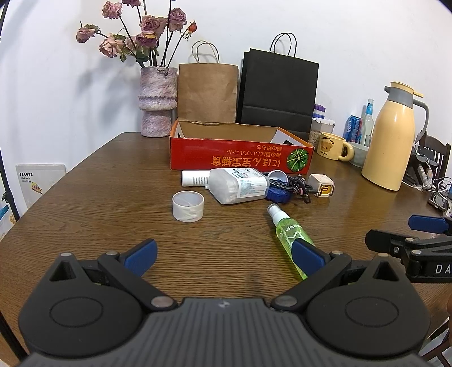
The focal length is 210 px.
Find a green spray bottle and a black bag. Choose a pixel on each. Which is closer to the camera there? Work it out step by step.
Green spray bottle: pixel (288, 236), depth ≈ 23.7 cm
Black bag: pixel (278, 93), depth ≈ 63.3 cm
Comparison: 23.7 < 63.3
Closer: green spray bottle
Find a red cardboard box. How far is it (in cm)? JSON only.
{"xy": [240, 158], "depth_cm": 44.5}
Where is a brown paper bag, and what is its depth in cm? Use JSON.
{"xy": [208, 90], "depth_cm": 65.8}
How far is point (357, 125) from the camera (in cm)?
75.2
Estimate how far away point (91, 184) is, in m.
0.345
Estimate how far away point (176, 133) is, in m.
0.508
